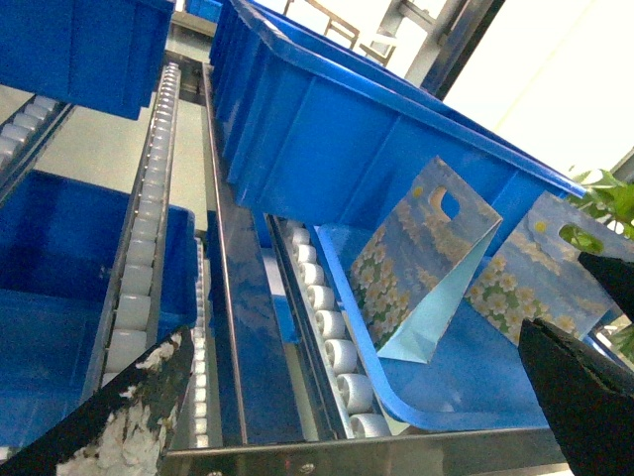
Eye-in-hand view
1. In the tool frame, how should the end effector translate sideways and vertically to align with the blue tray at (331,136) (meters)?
Left by 0.002 m; down by 0.041 m.
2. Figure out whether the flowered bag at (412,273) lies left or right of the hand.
Right.
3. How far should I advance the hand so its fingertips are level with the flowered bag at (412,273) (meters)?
Roughly 0.208 m.
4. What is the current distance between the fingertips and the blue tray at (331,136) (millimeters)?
Roughly 334 mm.
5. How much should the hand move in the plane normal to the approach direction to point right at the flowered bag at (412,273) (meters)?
Right by 0.067 m; down by 0.125 m.
